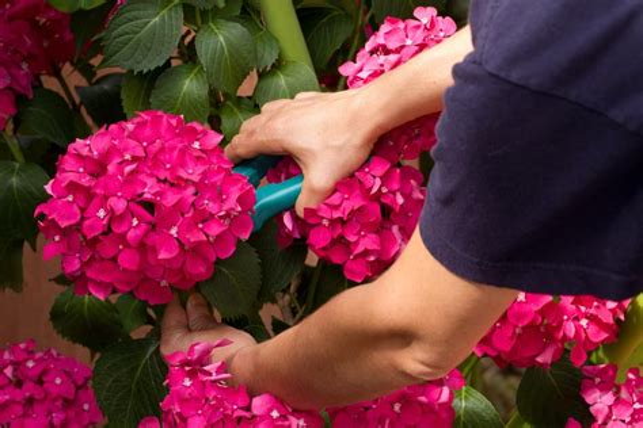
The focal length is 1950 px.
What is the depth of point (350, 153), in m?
1.688
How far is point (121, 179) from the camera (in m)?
1.699
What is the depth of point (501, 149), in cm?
121.7
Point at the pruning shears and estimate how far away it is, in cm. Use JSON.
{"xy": [269, 191], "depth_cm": 178.0}
